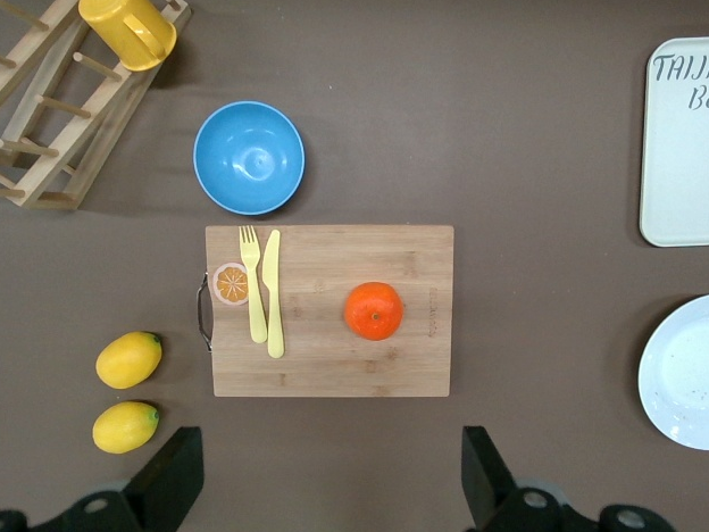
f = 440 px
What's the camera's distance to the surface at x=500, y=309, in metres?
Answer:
about 0.604 m
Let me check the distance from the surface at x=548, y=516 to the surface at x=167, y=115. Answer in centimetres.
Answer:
about 61.6 cm
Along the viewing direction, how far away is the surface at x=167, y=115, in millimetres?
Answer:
about 579 mm
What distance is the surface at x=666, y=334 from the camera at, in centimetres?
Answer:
about 59.4 cm
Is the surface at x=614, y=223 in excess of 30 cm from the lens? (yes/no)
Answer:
yes
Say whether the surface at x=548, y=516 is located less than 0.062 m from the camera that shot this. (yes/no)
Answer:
no
